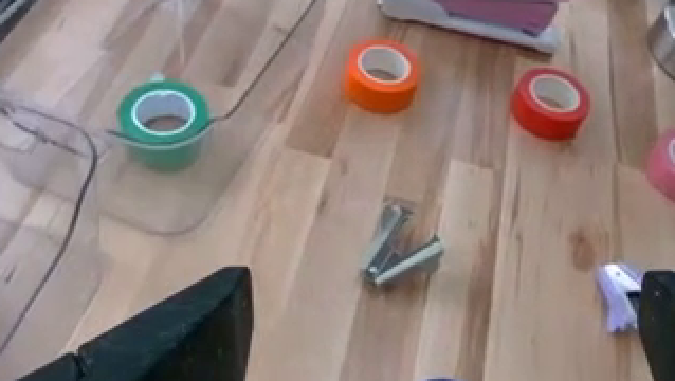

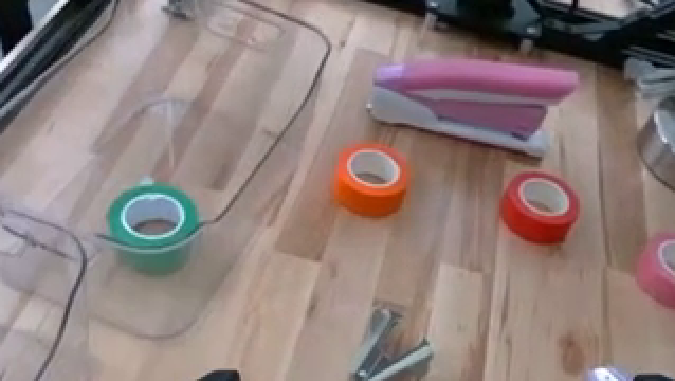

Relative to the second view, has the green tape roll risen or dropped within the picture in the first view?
risen
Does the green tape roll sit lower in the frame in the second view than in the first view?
yes
